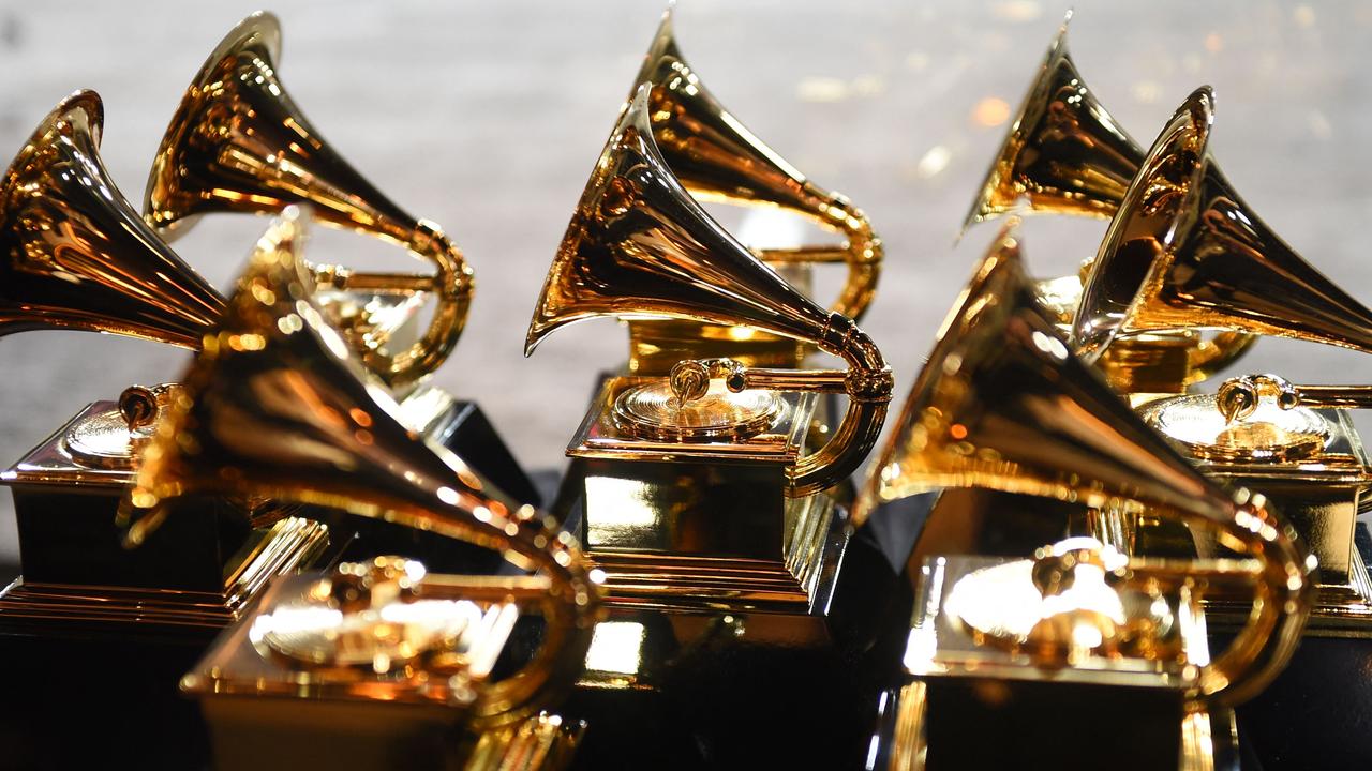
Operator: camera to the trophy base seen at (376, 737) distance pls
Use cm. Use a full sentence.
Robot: In camera coordinates, the trophy base seen at (376, 737) has a depth of 71.2 centimeters.
